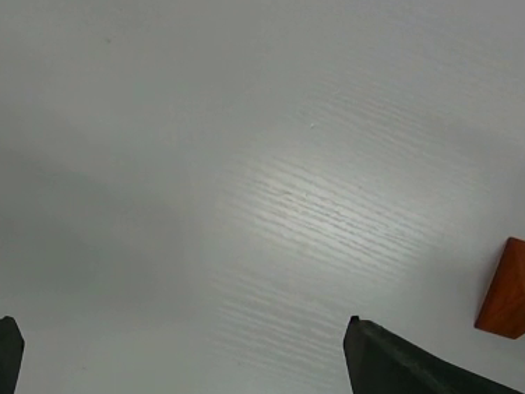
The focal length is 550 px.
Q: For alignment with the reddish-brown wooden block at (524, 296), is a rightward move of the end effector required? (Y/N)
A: Y.
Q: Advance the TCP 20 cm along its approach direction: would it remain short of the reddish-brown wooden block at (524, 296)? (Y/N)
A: N.
